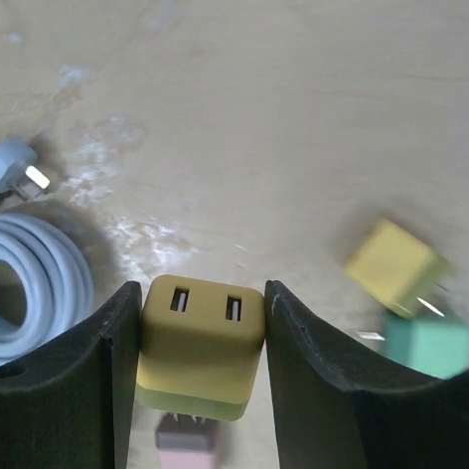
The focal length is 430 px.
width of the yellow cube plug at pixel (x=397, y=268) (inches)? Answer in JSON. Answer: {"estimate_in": 1.9}
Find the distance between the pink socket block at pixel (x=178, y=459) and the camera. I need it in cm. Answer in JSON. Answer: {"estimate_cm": 28.8}
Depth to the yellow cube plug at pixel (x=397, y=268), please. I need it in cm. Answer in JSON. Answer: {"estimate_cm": 24.3}
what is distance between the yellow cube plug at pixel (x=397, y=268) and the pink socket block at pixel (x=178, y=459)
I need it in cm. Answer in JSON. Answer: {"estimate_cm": 18.8}
